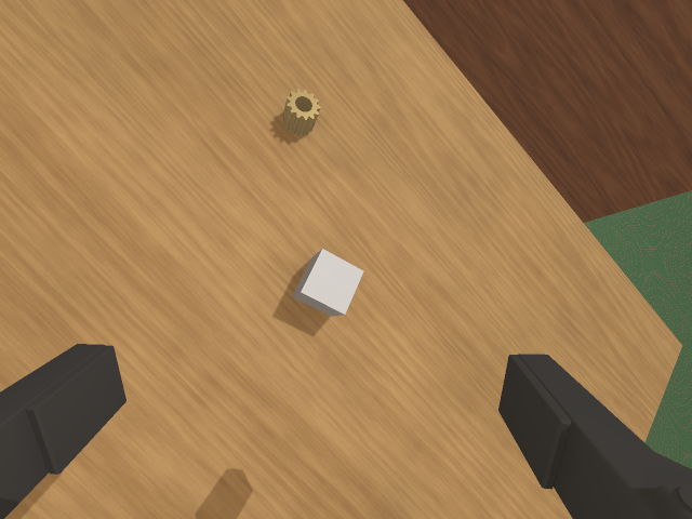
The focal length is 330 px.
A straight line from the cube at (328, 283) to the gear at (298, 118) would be 11 centimetres long.
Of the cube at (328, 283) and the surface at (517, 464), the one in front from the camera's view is the cube at (328, 283).
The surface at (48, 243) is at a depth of 17 centimetres.
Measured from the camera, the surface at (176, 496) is 17 centimetres away.
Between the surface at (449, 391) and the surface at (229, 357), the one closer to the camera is the surface at (229, 357).
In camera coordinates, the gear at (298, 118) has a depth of 21 centimetres.
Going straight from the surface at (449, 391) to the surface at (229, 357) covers 15 centimetres.
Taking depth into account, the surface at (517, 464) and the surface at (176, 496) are 23 centimetres apart.
